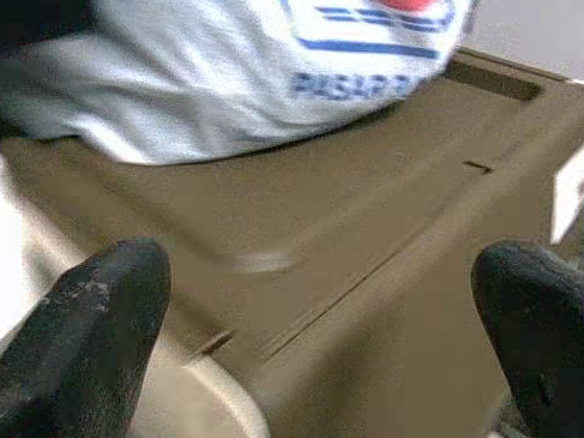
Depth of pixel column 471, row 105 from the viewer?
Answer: about 0.348 metres
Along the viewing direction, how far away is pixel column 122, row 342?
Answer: about 0.074 metres
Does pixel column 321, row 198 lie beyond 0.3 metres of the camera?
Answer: no
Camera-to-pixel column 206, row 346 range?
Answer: about 0.148 metres
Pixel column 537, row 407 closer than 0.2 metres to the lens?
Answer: yes
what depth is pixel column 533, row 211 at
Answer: about 0.271 metres
